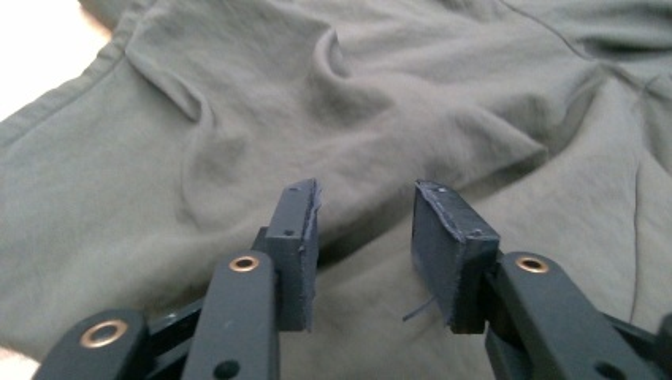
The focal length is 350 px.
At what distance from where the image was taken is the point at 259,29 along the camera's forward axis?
0.187 meters

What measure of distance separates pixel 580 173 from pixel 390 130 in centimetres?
8.3

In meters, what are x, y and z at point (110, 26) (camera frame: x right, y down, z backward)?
(-0.131, -0.095, -0.198)

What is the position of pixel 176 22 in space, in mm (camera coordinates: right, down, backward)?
(-86, -91, -185)

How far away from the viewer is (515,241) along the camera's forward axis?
4.79 inches

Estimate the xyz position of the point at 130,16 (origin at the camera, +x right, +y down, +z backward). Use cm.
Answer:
(-11.7, -9.9, -19.4)

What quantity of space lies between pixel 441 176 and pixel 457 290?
77 millimetres

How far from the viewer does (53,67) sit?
7.09 inches

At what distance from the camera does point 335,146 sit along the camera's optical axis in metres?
0.154

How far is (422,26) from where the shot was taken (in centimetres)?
20.8

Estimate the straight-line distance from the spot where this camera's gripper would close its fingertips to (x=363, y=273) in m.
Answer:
0.022

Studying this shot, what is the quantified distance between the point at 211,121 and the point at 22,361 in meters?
0.107

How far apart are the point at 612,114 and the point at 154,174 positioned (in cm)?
22.2

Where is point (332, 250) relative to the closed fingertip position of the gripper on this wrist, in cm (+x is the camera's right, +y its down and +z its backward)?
(-1.1, 1.5, -1.4)

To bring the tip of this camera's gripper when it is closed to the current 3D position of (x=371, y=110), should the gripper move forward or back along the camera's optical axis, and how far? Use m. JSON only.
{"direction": "forward", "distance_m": 0.051}

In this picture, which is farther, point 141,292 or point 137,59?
point 137,59

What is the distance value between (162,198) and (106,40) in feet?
0.375

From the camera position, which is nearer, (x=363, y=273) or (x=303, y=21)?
(x=363, y=273)

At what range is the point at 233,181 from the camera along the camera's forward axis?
14.3cm

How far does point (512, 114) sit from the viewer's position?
0.171m

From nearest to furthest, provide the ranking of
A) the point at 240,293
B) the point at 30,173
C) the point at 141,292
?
the point at 240,293 < the point at 141,292 < the point at 30,173

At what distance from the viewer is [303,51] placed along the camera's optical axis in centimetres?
18.4

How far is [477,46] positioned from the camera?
0.198 m

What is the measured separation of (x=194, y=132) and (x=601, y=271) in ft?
0.564

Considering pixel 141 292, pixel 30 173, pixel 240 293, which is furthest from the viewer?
pixel 30 173

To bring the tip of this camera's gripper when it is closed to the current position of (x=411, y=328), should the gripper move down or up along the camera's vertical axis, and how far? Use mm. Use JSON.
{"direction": "down", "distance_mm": 34}

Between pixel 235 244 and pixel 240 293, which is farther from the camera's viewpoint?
pixel 235 244
